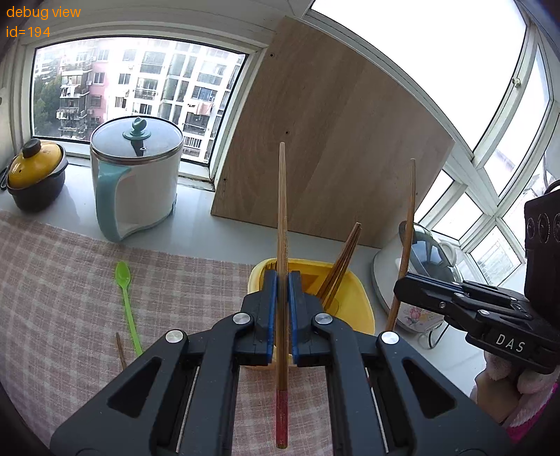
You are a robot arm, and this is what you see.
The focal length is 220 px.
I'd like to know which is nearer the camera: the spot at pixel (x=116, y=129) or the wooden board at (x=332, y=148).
spot at pixel (x=116, y=129)
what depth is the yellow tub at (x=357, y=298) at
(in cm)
24.9
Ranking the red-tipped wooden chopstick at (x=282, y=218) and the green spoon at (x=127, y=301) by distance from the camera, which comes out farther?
green spoon
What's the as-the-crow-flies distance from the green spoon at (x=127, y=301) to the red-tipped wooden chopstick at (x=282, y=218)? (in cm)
25.5
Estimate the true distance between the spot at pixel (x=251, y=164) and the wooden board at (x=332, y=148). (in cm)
16.0
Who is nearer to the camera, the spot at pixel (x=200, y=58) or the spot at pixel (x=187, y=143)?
spot at pixel (x=200, y=58)
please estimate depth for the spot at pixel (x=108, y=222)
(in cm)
22.5
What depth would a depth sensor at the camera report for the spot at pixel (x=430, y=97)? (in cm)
44.5
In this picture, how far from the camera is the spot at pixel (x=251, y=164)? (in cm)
38.6
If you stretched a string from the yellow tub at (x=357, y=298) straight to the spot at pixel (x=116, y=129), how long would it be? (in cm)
44.5
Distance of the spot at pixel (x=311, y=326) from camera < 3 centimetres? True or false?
False
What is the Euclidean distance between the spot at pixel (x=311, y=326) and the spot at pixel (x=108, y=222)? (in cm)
29.3
